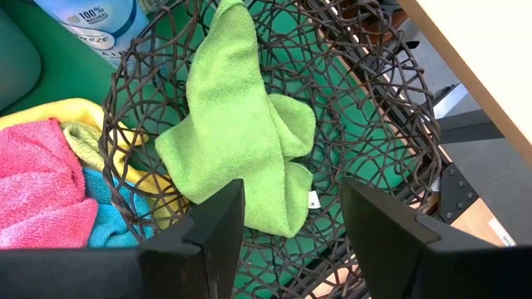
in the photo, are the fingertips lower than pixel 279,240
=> No.
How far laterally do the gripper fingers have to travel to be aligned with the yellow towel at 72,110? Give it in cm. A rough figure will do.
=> Estimate: 23 cm left.
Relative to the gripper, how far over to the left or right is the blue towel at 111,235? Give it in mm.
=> My estimate is 165 mm left.
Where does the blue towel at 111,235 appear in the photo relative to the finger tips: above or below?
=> In the photo, the blue towel at 111,235 is below the finger tips.
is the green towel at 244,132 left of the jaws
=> yes
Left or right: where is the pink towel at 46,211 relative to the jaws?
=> I'm going with left.
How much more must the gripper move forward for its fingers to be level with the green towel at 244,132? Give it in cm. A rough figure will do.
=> Around 15 cm forward.
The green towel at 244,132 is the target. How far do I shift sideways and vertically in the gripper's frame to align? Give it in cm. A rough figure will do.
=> It's 3 cm left and 2 cm down.
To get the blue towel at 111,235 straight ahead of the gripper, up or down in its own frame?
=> It's down in the gripper's frame.
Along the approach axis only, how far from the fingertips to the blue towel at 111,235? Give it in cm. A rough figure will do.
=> 12 cm along the approach axis.
